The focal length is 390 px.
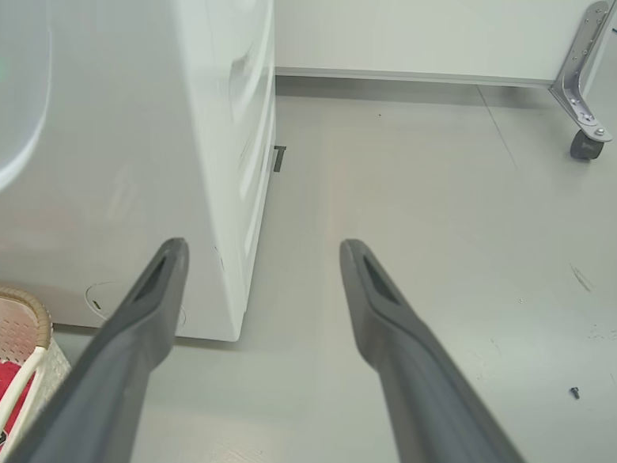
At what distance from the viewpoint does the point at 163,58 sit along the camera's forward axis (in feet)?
0.596

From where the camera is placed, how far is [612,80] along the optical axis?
953mm

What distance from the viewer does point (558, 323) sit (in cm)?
50.8

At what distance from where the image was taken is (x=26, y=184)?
0.804 feet

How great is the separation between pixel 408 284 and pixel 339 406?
18.5 centimetres

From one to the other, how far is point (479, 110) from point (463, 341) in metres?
0.533

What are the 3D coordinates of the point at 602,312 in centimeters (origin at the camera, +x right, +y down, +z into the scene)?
(35.1, 9.7, 52.4)

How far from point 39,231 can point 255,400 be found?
0.864 ft

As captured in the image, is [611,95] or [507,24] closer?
[507,24]

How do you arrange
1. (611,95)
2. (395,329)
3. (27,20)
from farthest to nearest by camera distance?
(611,95), (27,20), (395,329)

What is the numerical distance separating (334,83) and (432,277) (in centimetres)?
51.5

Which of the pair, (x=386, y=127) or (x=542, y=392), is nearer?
(x=542, y=392)

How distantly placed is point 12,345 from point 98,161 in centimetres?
27.7

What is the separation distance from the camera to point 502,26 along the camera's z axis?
69.6 centimetres

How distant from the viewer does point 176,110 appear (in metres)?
0.204

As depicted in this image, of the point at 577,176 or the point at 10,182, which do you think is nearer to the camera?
the point at 10,182

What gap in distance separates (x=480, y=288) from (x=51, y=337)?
0.485 m

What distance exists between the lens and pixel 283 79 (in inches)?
33.99

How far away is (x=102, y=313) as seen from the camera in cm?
37.9

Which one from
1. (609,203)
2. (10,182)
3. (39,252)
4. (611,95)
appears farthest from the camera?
(611,95)

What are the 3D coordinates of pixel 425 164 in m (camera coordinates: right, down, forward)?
(0.195, -0.115, 0.699)

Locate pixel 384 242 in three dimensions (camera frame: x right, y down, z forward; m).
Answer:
(0.103, 0.015, 0.570)

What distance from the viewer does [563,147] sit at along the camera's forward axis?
0.759m
